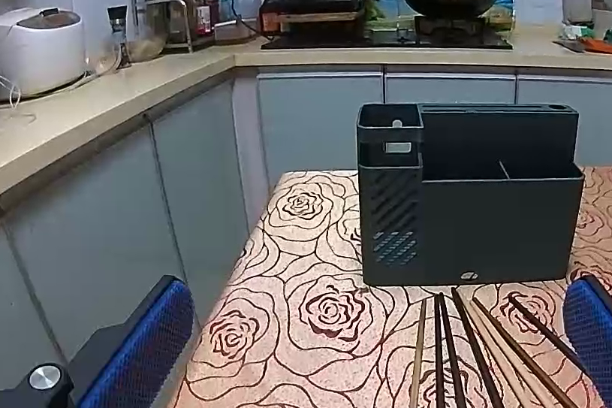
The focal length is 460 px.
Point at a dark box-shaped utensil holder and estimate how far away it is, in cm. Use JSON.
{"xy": [465, 192], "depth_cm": 40.1}
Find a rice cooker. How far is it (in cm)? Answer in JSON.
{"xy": [39, 53], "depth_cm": 84.1}
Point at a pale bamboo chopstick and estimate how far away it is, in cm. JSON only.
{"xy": [414, 385], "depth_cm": 31.3}
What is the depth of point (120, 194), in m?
0.77
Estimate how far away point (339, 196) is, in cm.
64.0
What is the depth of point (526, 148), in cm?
43.1
